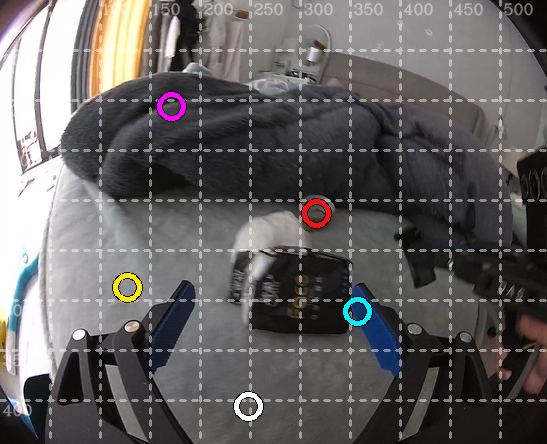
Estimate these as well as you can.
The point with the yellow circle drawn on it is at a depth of 0.131 meters.
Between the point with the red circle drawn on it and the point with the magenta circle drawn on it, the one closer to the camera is the point with the magenta circle drawn on it.
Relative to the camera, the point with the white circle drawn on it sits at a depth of 0.087 meters.
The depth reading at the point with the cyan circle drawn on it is 0.102 meters.
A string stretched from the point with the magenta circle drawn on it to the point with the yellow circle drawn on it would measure 0.187 meters.
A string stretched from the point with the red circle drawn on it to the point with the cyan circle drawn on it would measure 0.160 meters.
